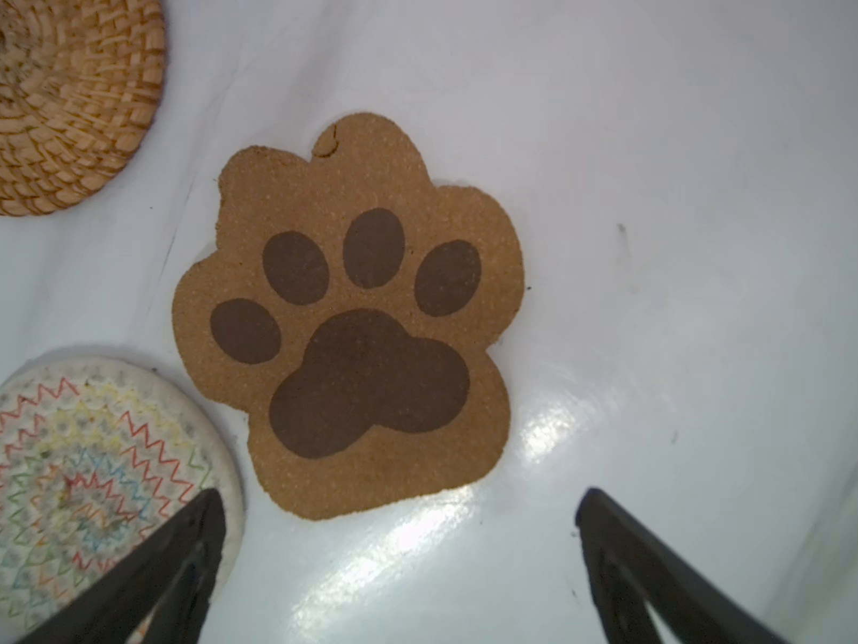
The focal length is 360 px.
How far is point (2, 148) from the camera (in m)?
0.123
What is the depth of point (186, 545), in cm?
7.9
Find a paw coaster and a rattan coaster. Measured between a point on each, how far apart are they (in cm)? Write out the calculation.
Paw coaster: at (344, 309), depth: about 12.3 cm
Rattan coaster: at (30, 81), depth: about 12.1 cm
Offset in the image plane: about 12.8 cm
Depth offset = 12.3 - 12.1 = 0.2 cm
Total distance = sqrt(offset in the image plane^2 + depth offset^2) = sqrt(12.8^2 + 0.2^2) = 12.8 cm
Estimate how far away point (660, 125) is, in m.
0.117
